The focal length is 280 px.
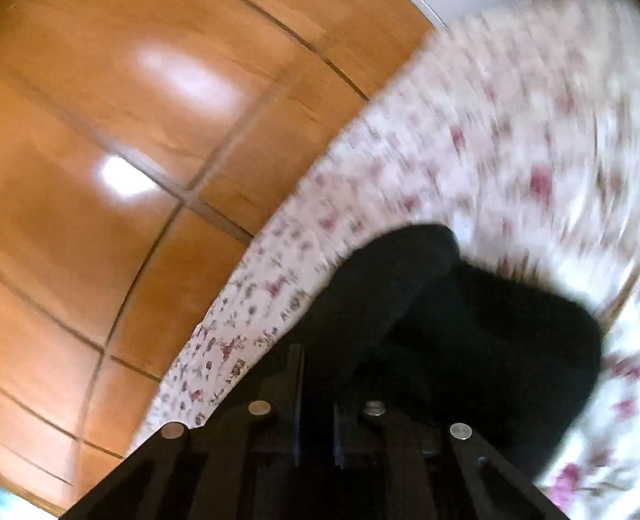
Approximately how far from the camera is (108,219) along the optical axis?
0.416 meters

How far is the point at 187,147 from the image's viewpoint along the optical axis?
44.3cm

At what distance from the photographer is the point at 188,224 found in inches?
19.15

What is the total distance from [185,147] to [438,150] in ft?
1.371

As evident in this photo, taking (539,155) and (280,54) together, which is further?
(280,54)

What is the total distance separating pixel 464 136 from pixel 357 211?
144mm

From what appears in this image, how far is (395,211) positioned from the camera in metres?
0.254

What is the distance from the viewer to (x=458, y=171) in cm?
21.9

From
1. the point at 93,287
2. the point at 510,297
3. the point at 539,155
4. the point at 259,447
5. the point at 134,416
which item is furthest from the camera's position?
the point at 134,416

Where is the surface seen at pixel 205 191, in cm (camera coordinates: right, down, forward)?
(-21.0, -12.9, 48.2)

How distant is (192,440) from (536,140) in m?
0.280

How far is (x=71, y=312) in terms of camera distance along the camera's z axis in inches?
16.40

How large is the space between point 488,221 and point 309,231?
232mm

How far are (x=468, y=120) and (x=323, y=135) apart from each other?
0.340 meters

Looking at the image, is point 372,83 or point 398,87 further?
point 372,83

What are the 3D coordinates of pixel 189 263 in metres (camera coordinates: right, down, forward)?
(-0.252, 0.004, 0.505)

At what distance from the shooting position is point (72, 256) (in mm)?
395

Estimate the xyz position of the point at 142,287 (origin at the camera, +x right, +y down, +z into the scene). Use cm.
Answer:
(-35.1, 5.0, 47.7)

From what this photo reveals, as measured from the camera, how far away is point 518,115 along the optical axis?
0.193 meters

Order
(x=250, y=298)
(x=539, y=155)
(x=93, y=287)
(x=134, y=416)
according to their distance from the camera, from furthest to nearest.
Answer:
(x=134, y=416) → (x=93, y=287) → (x=250, y=298) → (x=539, y=155)

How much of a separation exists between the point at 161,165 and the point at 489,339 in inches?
20.88

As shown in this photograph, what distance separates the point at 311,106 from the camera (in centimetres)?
51.0

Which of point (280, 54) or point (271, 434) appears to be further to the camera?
point (280, 54)
